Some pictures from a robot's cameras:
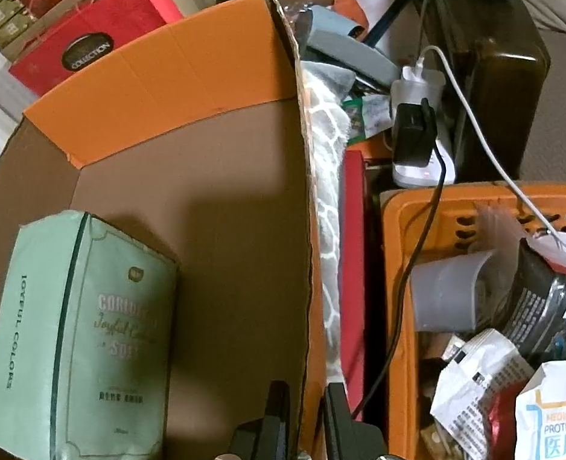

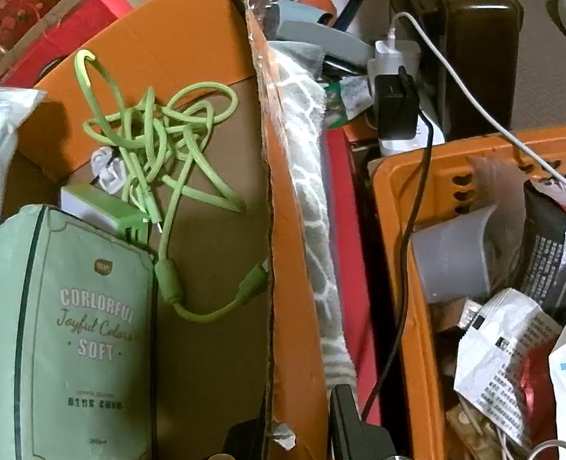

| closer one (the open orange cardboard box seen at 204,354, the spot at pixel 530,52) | open orange cardboard box seen at 204,354 |
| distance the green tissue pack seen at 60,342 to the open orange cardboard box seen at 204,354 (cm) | 7.3 |
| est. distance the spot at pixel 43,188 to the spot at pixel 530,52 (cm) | 60.1 |
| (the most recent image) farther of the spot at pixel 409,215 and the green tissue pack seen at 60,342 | spot at pixel 409,215 |
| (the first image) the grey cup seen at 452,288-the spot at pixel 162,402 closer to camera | spot at pixel 162,402 |
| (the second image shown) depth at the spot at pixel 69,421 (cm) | 11.7 |
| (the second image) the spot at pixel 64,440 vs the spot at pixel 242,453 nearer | spot at pixel 242,453 |
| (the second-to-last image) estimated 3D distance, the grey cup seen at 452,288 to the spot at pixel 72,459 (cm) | 25.6 |
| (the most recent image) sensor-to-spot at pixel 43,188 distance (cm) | 29.7 |
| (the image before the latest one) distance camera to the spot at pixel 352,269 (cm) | 31.2 |
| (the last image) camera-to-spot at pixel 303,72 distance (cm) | 27.9 |
